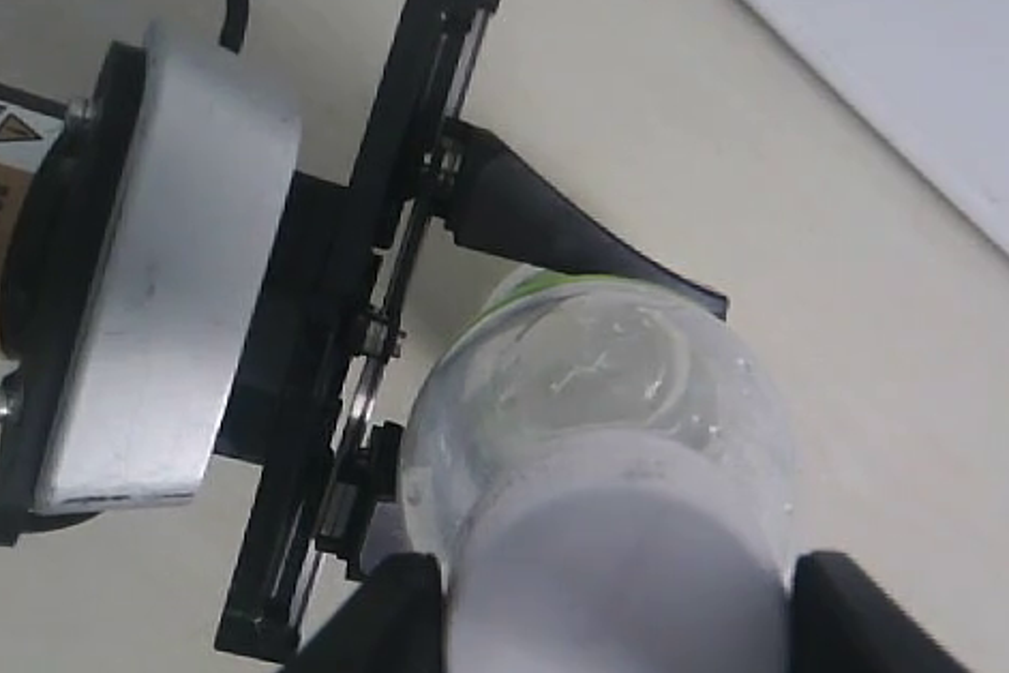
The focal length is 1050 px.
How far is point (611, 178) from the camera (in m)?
0.34
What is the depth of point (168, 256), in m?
0.16
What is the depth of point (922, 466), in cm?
33.9
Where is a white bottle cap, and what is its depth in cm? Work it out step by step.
Pixel: (598, 562)
Endpoints: (448, 623), (787, 623)
Apparent size = 787 - 448 = 339 px
Actual size ~ 3.5 cm
Depth = focal length * actual size / apparent size = 1050 * 3.5 / 339 = 10.8 cm
